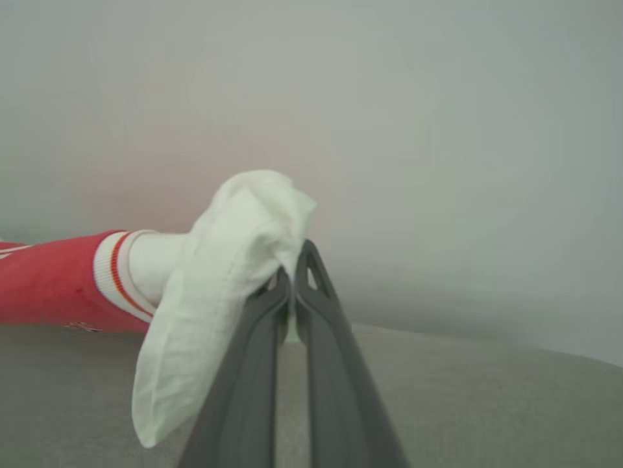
[INFO] the point at (24, 337) distance from lens: 26.0 cm.
[INFO] the point at (234, 53) depth value: 27.6 cm.
[INFO] distance between the point at (380, 357) and the point at (618, 275): 36.0 cm.
[INFO] camera range to the point at (618, 275): 41.5 cm.
[INFO] the point at (526, 182) vs the point at (380, 357) depth delta: 5.6 cm.
[INFO] the point at (385, 280) depth value: 45.3 cm.
